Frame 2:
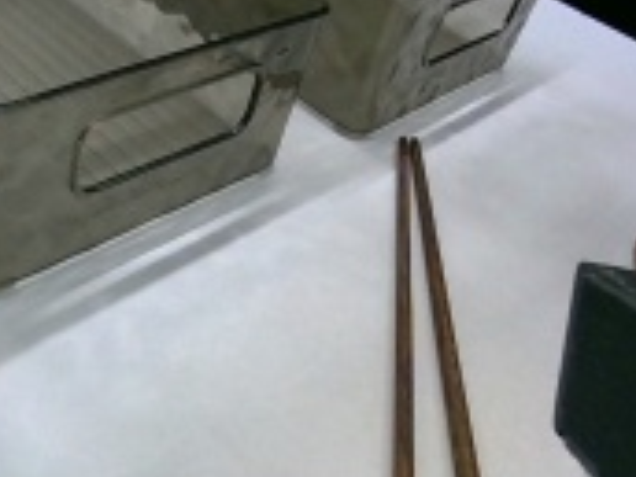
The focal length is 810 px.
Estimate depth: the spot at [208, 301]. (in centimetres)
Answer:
28.3 centimetres
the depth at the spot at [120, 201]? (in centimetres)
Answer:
27.7 centimetres
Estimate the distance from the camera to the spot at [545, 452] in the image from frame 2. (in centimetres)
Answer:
27.7 centimetres
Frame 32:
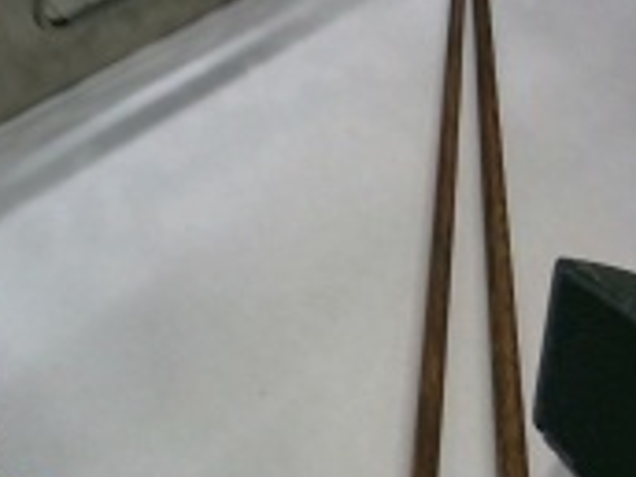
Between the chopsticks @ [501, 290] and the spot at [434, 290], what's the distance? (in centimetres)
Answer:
2.0 centimetres
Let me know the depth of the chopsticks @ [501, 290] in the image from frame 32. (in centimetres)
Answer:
23.9 centimetres
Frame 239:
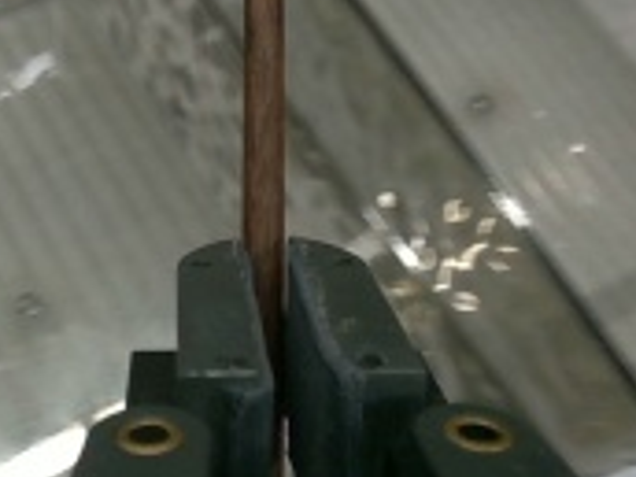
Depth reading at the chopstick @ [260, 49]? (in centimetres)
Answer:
9.8 centimetres
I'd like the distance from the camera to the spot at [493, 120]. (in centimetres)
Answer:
31.9 centimetres
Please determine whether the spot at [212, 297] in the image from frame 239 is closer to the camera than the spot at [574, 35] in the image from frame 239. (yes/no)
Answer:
yes
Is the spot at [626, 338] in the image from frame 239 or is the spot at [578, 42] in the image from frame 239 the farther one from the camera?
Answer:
the spot at [578, 42] in the image from frame 239
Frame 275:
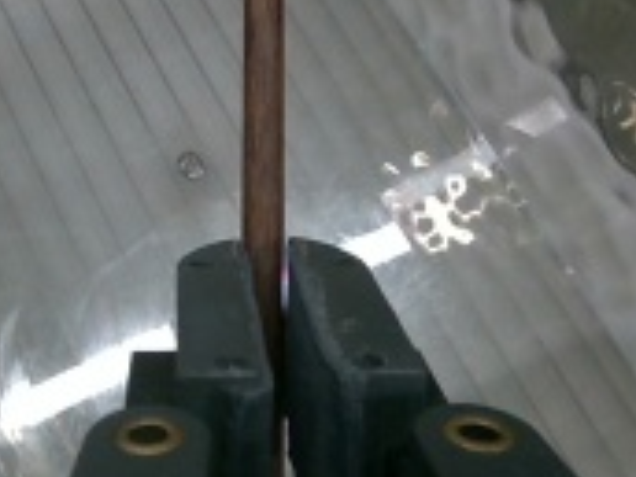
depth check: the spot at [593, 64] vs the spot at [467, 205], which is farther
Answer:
the spot at [467, 205]
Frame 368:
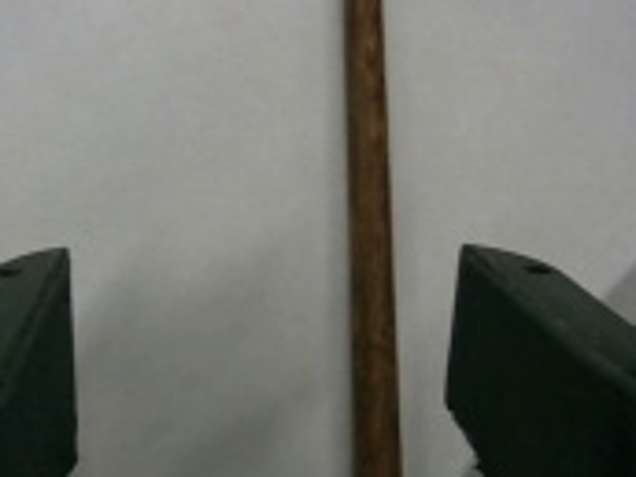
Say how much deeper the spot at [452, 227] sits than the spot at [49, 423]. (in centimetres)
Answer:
5.6 centimetres
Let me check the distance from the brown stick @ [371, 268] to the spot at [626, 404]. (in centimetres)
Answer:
6.0 centimetres
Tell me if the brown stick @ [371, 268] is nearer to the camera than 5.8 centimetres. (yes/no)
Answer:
no
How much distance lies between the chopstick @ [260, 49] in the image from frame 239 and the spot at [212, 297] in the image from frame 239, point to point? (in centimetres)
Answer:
3.1 centimetres
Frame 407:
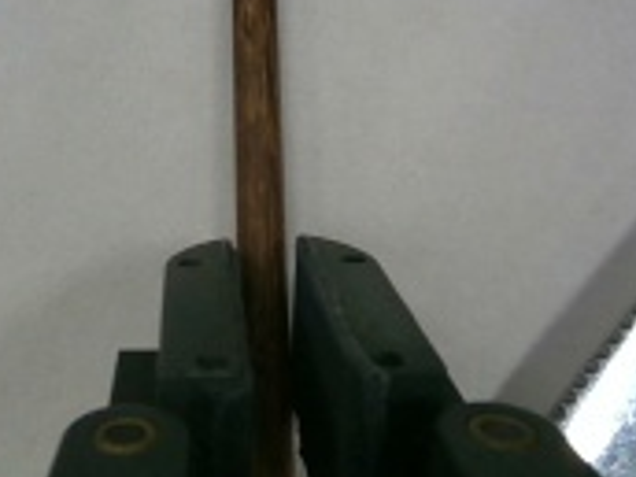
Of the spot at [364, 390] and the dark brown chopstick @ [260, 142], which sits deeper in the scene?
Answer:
the dark brown chopstick @ [260, 142]
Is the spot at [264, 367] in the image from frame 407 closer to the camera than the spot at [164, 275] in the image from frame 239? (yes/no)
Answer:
yes
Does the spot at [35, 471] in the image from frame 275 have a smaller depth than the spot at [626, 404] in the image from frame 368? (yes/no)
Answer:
no
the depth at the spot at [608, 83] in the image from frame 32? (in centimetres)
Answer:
30.3 centimetres
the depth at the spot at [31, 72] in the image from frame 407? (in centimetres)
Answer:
11.0 centimetres
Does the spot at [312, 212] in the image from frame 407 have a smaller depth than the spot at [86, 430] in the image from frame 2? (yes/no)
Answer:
yes
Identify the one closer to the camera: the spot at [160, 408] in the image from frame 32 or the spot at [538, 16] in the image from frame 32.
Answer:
the spot at [160, 408] in the image from frame 32
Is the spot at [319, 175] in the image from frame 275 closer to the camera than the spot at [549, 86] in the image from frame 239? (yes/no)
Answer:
yes
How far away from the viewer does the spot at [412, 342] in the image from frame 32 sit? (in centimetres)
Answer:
22.5 centimetres
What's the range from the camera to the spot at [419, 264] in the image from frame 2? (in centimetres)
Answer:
33.2 centimetres
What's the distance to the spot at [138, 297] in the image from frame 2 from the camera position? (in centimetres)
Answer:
27.4 centimetres
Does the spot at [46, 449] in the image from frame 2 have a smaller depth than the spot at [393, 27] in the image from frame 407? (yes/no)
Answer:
no
